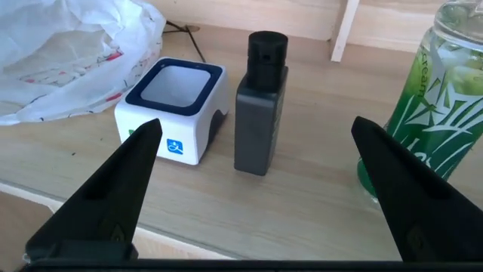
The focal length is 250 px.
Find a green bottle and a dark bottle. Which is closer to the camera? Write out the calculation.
Green bottle: pixel (430, 106), depth ≈ 17.0 cm
Dark bottle: pixel (260, 112), depth ≈ 21.3 cm
Comparison: 17.0 < 21.3
Closer to the camera: green bottle
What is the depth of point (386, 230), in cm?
23.1
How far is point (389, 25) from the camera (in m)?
0.505
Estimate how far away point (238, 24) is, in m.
0.595
